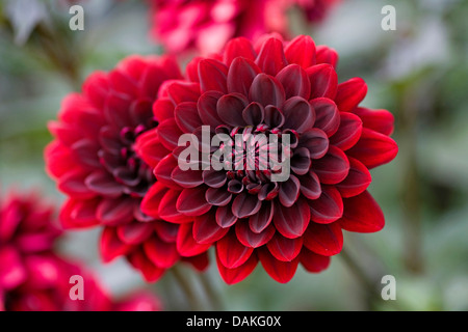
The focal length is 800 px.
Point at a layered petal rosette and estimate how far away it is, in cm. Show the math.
Location: (250, 176)
Edge pixels: (177, 237), (360, 79)
Size in the image = √((360 − 177)² + (237 − 79)²) = 242 px
Physical size ≈ 10.3 cm
Distance = focal length × physical size / size in the image = 800 × 10.3 / 242 = 34.0 cm
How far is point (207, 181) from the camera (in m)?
0.339
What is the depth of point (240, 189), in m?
0.339
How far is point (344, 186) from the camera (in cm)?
33.5
